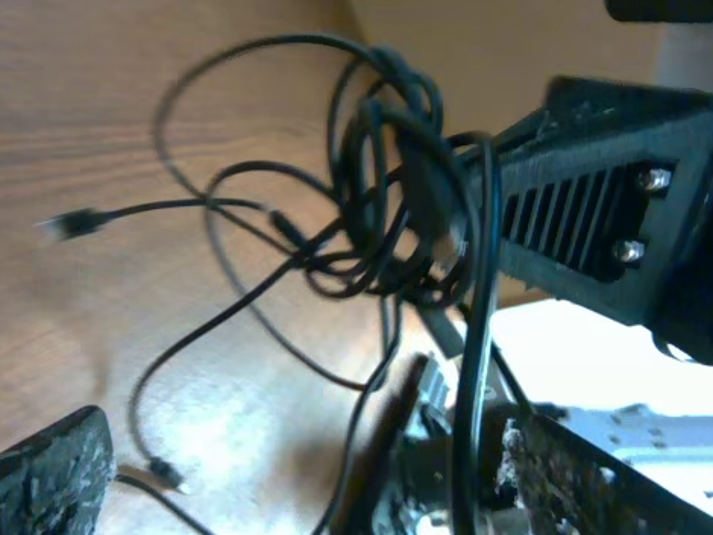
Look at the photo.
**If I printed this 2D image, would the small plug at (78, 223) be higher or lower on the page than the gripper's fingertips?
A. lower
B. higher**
B.

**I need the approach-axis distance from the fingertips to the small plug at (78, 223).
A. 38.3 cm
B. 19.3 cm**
B.

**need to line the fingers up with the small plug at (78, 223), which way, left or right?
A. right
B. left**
B.

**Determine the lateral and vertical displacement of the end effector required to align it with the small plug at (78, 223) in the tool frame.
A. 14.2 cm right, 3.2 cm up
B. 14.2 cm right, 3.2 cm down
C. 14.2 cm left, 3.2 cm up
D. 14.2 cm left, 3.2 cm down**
D.

